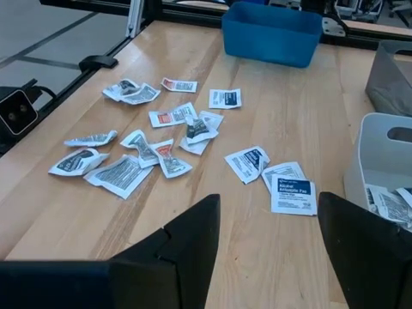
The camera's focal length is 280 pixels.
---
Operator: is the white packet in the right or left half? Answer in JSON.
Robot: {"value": "left"}
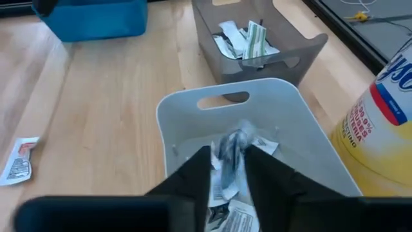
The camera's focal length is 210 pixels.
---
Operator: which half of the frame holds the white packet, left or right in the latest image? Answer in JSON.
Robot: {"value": "left"}
